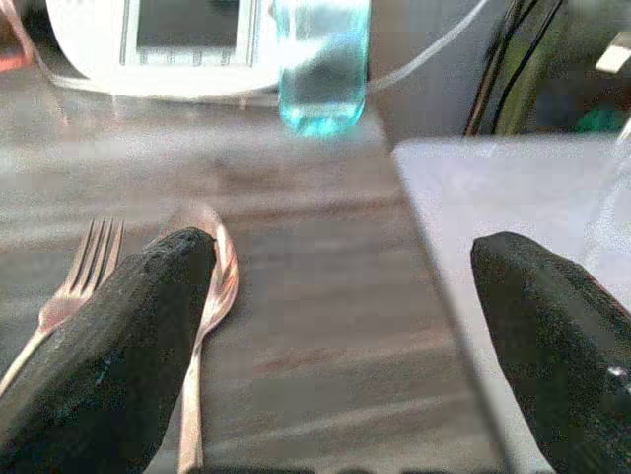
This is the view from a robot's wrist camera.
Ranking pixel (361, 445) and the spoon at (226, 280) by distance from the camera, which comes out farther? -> the spoon at (226, 280)
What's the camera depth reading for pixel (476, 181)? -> ~10.3 inches
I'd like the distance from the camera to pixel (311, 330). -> ~6.5 inches
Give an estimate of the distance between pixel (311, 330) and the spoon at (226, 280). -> ~1.8 inches
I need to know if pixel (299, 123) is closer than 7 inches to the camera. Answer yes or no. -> no
